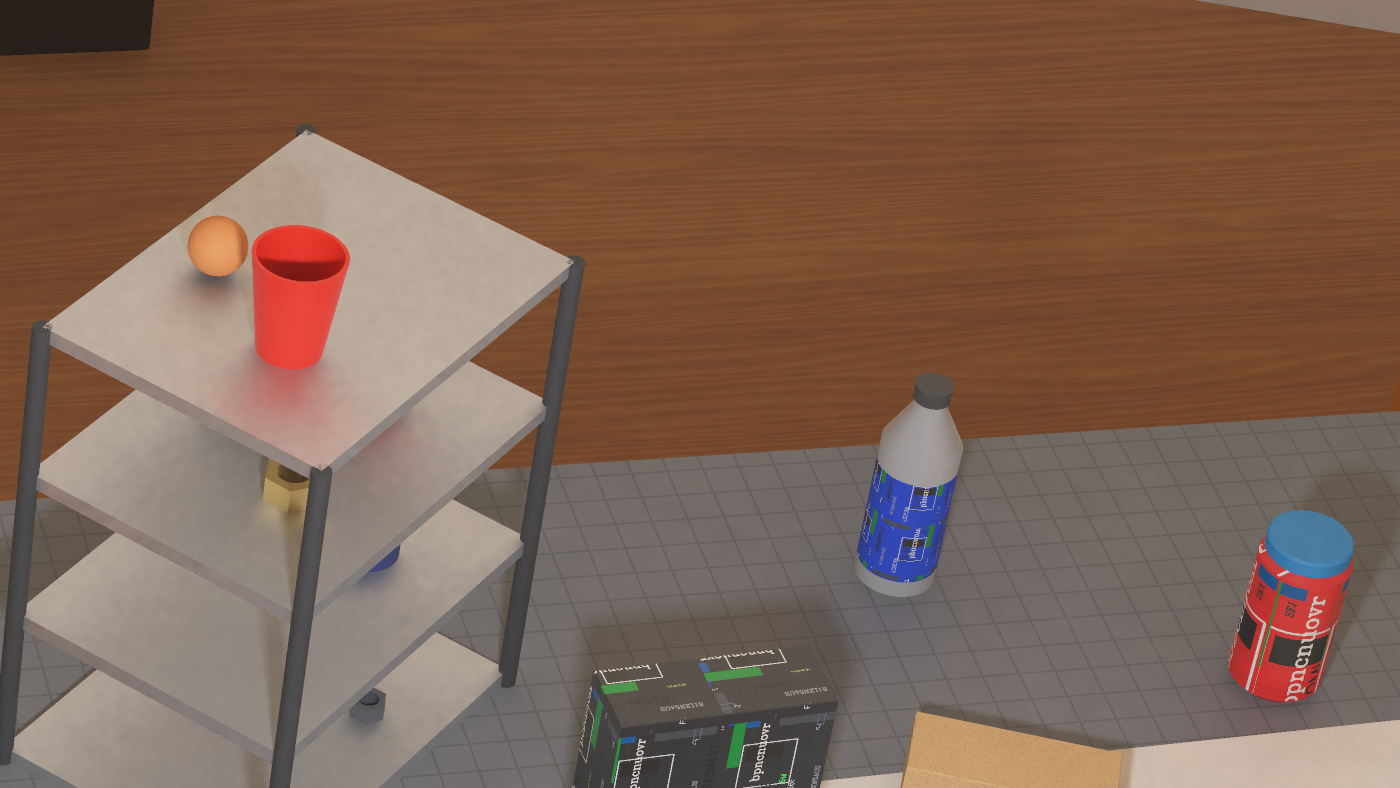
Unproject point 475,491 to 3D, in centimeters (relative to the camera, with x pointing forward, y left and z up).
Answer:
(434.9, 17.9, -7.8)

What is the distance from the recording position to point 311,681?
3.922 meters

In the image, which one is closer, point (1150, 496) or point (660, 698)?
point (660, 698)

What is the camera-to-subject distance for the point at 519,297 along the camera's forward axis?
12.746 ft

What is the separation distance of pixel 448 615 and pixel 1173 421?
2035 millimetres

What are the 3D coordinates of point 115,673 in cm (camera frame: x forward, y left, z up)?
(390.9, 41.9, -20.0)

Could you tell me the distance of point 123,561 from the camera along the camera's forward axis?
13.113 feet

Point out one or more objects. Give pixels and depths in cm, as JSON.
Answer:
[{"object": "bottle", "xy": [911, 493], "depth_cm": 425.9}, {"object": "nut", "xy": [369, 711], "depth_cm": 408.4}]

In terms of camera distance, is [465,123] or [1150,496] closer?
[1150,496]

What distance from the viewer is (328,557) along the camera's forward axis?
150.81 inches

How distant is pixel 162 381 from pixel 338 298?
13.4 centimetres

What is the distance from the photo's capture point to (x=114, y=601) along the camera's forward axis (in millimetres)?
3960

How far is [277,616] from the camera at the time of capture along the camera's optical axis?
3.789 m

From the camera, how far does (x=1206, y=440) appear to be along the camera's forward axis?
14.910ft

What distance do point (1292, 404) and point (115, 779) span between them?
2263 mm

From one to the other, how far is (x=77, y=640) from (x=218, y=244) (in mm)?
318

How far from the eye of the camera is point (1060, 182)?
245.93 inches

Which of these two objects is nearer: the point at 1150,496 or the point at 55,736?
the point at 55,736
